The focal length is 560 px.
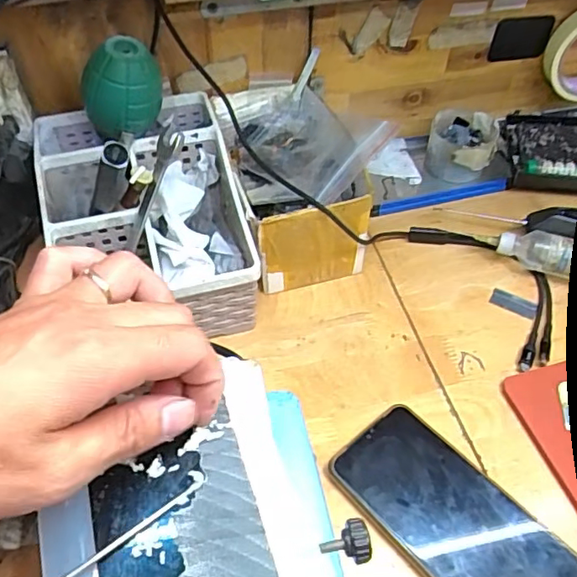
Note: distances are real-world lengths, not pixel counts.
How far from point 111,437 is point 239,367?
0.081 m

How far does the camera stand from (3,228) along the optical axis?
0.541 m

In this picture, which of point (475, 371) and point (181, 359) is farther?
point (475, 371)

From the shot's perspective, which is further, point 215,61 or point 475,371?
point 215,61

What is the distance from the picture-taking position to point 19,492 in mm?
200

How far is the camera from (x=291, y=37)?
50.9 cm

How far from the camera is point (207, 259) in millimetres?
452

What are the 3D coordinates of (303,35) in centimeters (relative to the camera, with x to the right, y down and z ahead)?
(1.4, -22.8, 50.9)

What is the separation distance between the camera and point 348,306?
48.5 cm

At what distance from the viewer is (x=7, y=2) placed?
448 millimetres

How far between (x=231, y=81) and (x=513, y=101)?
0.985 feet

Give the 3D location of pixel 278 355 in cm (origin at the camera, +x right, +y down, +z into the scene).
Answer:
(-0.8, 5.4, 45.5)

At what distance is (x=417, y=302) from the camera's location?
0.484 m

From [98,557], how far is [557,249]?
0.410 meters

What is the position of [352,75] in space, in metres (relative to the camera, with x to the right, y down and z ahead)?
(0.062, -0.206, 0.544)

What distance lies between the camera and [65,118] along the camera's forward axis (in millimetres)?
494

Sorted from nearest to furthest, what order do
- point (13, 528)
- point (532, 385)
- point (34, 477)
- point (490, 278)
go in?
point (34, 477)
point (13, 528)
point (532, 385)
point (490, 278)

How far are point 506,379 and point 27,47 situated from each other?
1.546 ft

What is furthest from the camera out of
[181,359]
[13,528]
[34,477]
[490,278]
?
[490,278]

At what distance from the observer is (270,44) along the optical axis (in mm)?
512

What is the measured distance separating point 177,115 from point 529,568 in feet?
1.468

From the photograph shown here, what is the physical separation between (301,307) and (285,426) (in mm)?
171

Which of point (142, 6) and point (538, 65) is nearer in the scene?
point (142, 6)
